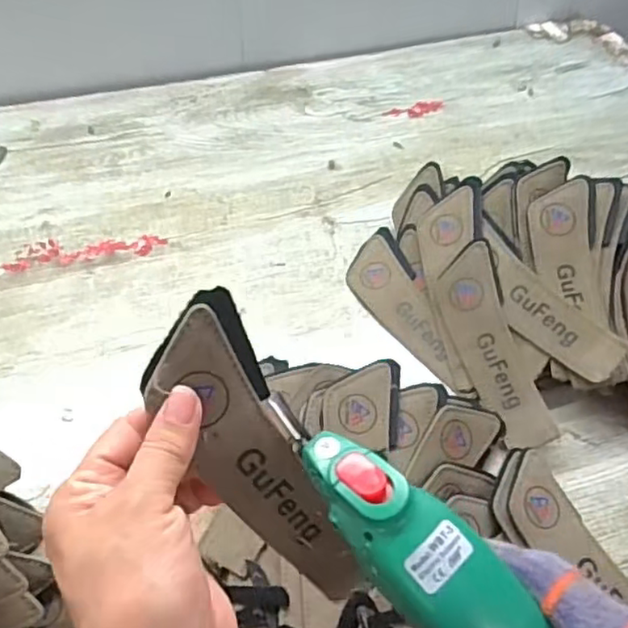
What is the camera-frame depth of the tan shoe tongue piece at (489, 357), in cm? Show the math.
Edge pixels: (457, 256), (529, 448)
Real span parallel to the image plane: about 14.8 cm
Span in the image = sqrt((529 - 457)^2 + (448 - 256)^2) = 205 px
Focal length: about 650 px
Distance = focal length * real span / span in the image = 650 * 14.8 / 205 = 46.9 cm
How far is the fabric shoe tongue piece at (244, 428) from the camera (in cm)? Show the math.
Edge pixels: (195, 293), (342, 599)
Real span parallel to the image plane: about 15.4 cm
Span in the image = sqrt((342 - 195)^2 + (599 - 293)^2) = 339 px
Distance = focal length * real span / span in the image = 650 * 15.4 / 339 = 29.5 cm
